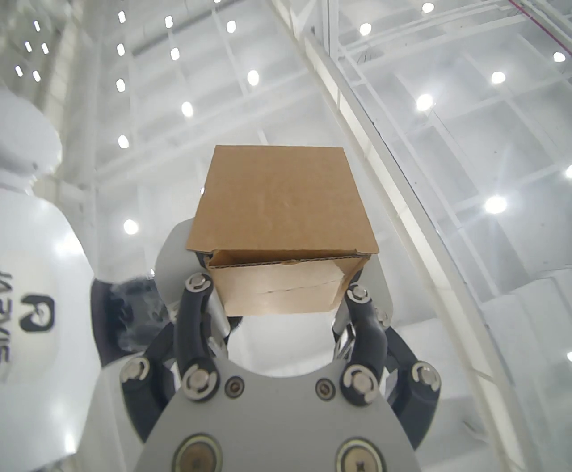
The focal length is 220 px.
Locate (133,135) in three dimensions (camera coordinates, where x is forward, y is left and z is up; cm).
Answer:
(735.2, 519.2, 370.6)

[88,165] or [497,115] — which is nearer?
[497,115]

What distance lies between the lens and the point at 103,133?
23.653 ft

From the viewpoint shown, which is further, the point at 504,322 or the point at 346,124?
the point at 346,124

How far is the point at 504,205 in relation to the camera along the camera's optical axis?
477.8 centimetres

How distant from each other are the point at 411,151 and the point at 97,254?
32.218 ft

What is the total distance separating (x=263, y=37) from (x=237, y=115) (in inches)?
136.02

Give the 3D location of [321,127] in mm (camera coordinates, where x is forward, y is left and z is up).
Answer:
(6796, -1359, 3601)

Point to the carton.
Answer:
[278, 209]

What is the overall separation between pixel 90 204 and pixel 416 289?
9760 millimetres

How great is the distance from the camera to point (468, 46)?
511.4 centimetres

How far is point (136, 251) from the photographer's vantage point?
257.87 inches

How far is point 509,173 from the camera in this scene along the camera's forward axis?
4.928 meters

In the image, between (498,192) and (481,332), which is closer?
(481,332)

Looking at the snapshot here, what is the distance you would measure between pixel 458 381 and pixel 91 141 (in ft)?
40.734

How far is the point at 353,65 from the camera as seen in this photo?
21.024 feet

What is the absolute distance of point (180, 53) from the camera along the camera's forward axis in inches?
324.34

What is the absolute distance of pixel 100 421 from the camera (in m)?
5.104
